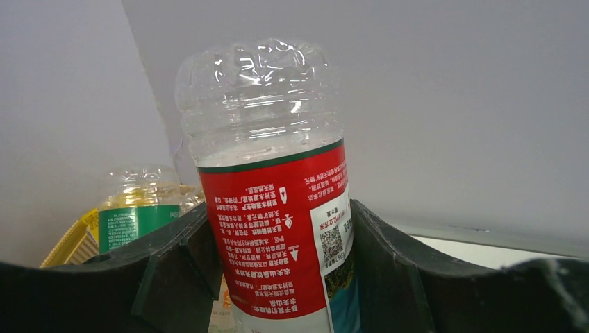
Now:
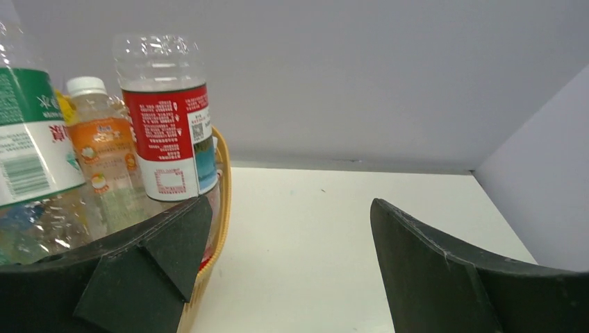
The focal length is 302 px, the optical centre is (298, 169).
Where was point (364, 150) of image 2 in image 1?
[495, 220]
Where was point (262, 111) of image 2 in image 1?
[369, 172]
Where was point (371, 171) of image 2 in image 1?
[503, 244]
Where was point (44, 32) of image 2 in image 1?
[168, 101]
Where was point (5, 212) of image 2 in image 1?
out of view
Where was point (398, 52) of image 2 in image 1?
[566, 114]
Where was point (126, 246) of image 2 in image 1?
on the gripper
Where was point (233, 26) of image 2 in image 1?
[344, 90]
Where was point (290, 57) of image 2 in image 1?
[409, 120]
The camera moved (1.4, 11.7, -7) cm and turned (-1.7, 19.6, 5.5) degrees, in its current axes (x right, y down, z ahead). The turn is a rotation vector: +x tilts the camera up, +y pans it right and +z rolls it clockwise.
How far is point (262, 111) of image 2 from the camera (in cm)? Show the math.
Same point in image 1: (369, 172)
Lens distortion: small
Without the rotation = (369, 172) rotated by (1.7, -19.6, -5.5) degrees = (264, 161)
Parallax in y = 161 − 111 = 50 px
Pixels from centre = 161 − 169 = -8 px
Depth = (focal length × move down − pixels from centre × move ahead) ÷ parallax = (302 × 11.7 − (-8) × (-7)) ÷ 50 = (3533.4 − 56) ÷ 50 = 3477.4 ÷ 50 = 69.5 cm
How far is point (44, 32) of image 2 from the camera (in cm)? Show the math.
Same point in image 1: (168, 101)
Lens distortion: small
Without the rotation = (168, 101) rotated by (1.7, -19.6, -5.5) degrees = (7, 95)
Parallax in y = 95 − 32 = 63 px
Pixels from centre = 95 − 169 = -74 px
Depth = (focal length × move down − pixels from centre × move ahead) ÷ parallax = (302 × 11.7 − (-74) × (-7)) ÷ 63 = (3533.4 − 518) ÷ 63 = 3015.4 ÷ 63 = 47.9 cm
